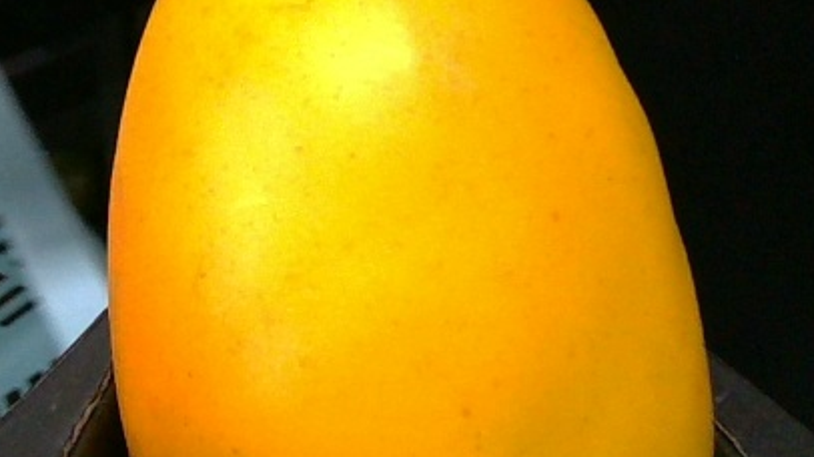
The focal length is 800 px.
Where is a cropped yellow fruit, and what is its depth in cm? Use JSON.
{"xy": [410, 355], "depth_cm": 5.9}
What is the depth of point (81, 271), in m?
0.191
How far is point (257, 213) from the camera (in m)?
0.062
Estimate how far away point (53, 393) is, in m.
0.074
